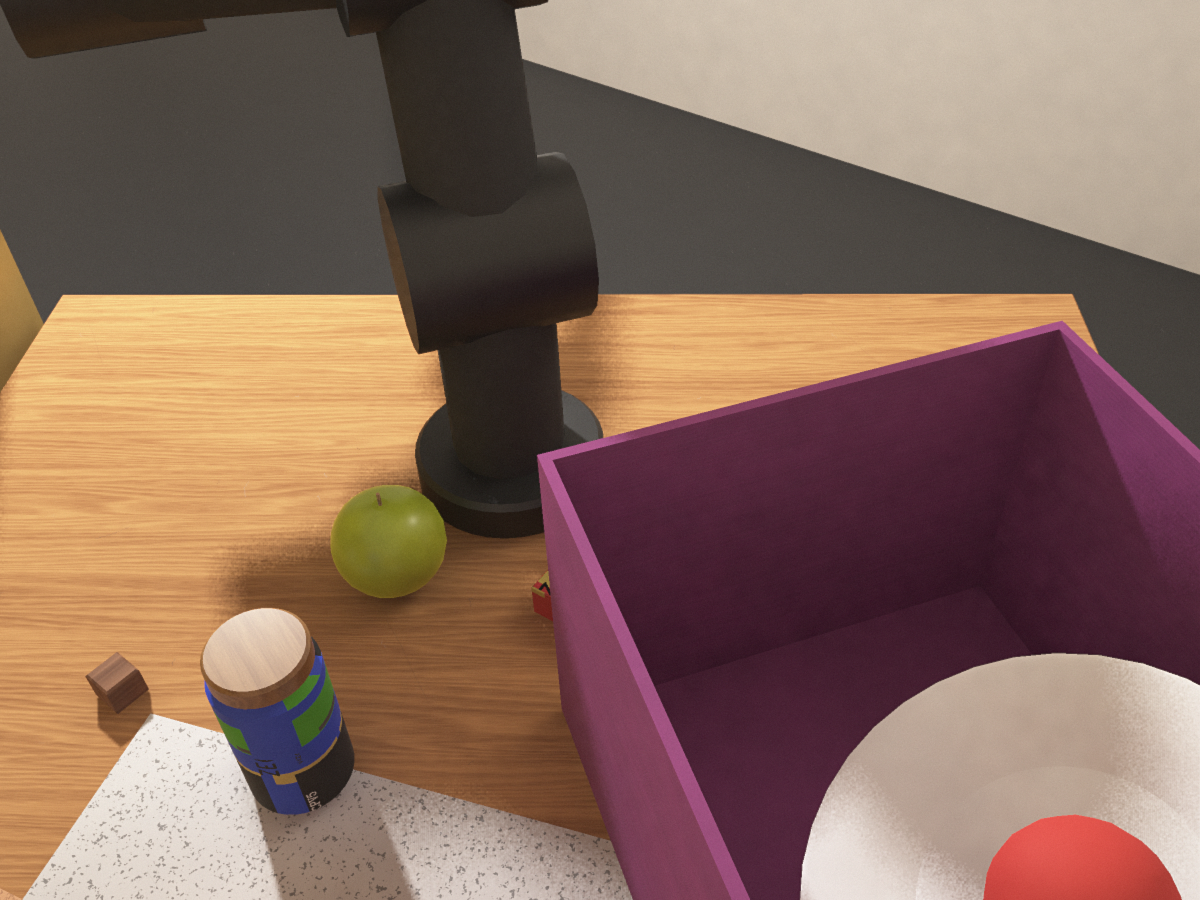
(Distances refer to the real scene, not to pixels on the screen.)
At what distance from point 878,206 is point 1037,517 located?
2.04 metres

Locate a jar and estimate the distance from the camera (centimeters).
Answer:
(278,710), 59.3 centimeters

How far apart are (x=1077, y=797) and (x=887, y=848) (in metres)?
0.09

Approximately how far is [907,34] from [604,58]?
0.87 meters

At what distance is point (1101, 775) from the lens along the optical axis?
498mm

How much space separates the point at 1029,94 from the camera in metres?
2.37

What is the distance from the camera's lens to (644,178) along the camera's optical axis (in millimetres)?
2715

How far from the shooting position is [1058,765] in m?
0.51

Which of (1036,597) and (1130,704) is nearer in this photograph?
(1130,704)

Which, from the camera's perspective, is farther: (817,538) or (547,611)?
(547,611)

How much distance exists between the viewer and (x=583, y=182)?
8.892 ft

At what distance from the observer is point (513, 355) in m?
0.74

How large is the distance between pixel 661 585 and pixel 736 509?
64mm

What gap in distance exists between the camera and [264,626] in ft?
2.00

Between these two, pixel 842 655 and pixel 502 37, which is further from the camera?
pixel 842 655

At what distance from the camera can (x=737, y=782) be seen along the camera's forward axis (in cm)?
66.7

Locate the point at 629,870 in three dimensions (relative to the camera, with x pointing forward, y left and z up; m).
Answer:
(0.606, -0.016, -0.224)

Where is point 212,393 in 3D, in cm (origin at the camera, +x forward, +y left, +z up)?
(94.4, 32.1, 4.7)
